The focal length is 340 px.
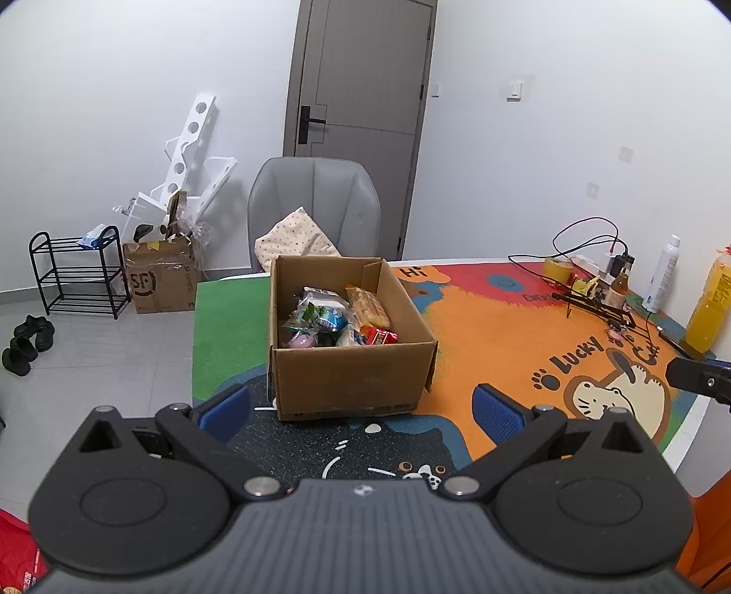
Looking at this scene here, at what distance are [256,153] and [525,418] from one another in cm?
204.3

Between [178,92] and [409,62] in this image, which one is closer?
[178,92]

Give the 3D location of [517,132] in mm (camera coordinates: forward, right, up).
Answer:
(1285, 707, 785)

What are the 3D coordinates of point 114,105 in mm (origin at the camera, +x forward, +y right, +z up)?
(1293, -1401, 1138)

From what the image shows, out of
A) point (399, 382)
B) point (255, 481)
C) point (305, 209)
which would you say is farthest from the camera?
point (305, 209)

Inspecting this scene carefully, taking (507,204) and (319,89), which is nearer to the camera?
(507,204)

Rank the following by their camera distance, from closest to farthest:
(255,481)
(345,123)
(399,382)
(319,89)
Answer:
(255,481) → (399,382) → (319,89) → (345,123)

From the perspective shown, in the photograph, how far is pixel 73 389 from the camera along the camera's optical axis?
1.109 meters

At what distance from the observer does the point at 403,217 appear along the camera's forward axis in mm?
2352

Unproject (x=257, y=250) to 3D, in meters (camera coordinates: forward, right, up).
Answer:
(1.081, -0.343, 0.184)

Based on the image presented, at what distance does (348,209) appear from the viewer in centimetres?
121.8

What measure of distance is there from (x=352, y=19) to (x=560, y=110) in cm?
136.6

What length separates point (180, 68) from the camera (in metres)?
1.351

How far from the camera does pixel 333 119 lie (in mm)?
1838

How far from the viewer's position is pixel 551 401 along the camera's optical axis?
1.316 feet

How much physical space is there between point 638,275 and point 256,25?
2188 millimetres

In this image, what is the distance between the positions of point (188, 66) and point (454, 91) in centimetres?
153.0

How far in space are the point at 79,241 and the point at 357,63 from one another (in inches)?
75.09

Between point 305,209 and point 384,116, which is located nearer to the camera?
point 305,209

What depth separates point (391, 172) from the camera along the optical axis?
7.042 ft

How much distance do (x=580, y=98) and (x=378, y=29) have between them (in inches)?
53.35

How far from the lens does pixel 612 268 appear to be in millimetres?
836

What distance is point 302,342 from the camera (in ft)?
1.241
